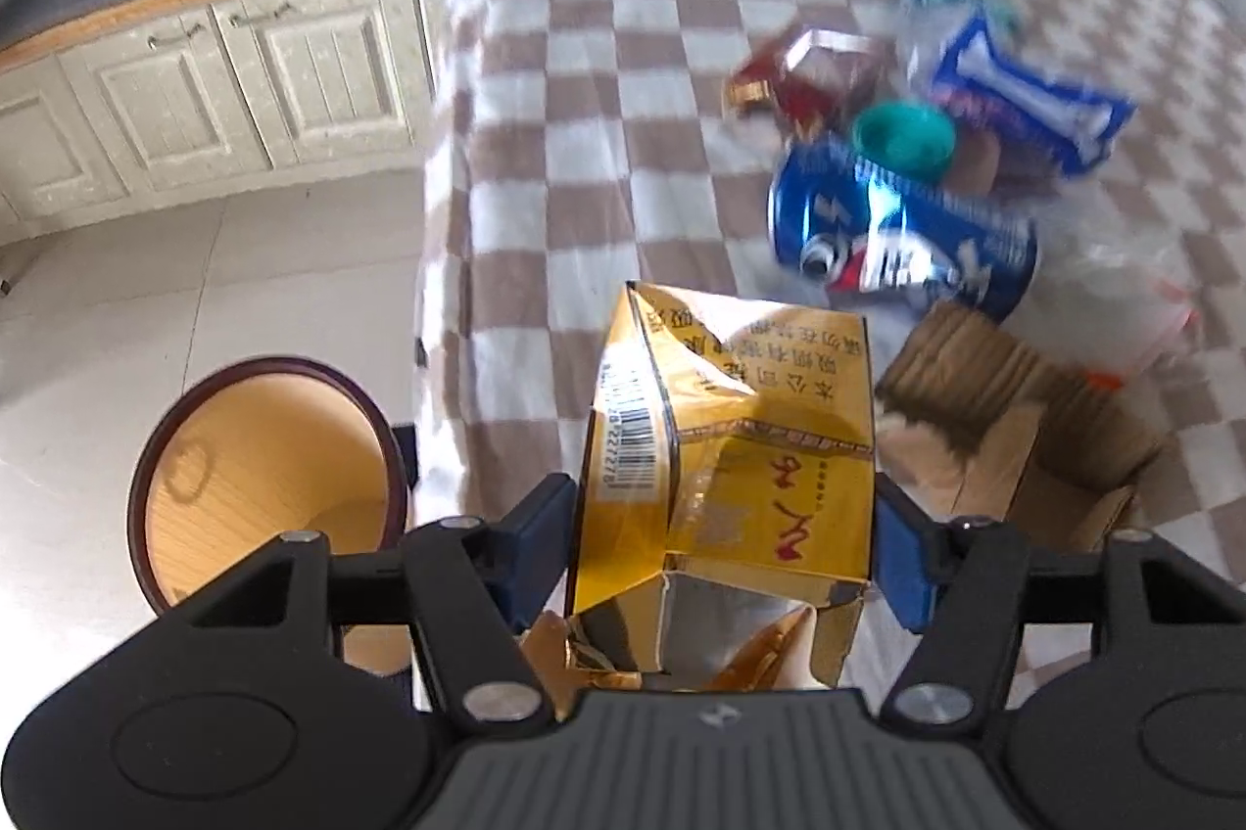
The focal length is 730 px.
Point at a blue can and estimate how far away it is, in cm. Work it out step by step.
Pixel: (852, 226)
Edge pixels: (772, 187), (1023, 293)
Size in pixels = sqrt((1023 - 772)**2 + (293 - 187)**2) = 272 px
Real size ~ 10.2 cm
Distance = focal length * real size / size in pixels = 730 * 10.2 / 272 = 27.4 cm
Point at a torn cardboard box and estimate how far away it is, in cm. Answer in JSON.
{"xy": [999, 434], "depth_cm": 22.8}
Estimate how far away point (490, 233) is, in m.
0.297
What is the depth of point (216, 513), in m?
0.522
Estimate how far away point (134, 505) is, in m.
0.419
